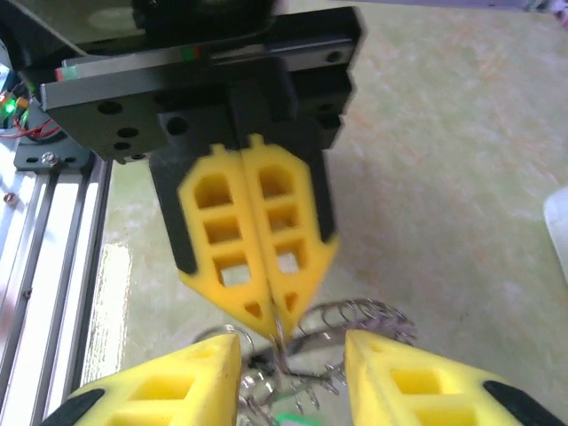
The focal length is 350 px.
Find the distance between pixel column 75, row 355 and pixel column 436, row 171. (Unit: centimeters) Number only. 40
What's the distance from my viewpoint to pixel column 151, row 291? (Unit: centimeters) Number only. 30
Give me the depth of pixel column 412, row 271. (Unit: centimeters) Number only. 34
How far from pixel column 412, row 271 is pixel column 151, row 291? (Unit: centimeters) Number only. 25
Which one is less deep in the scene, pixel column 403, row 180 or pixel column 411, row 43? pixel column 403, row 180
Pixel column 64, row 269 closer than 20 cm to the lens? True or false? false
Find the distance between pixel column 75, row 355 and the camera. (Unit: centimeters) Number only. 27
